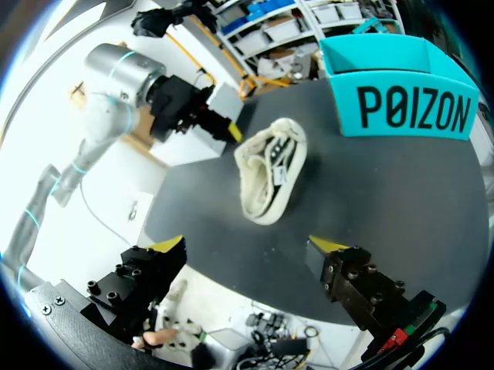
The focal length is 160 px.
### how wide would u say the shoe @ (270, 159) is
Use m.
about 0.132 meters

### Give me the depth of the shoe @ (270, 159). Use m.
about 0.291 meters

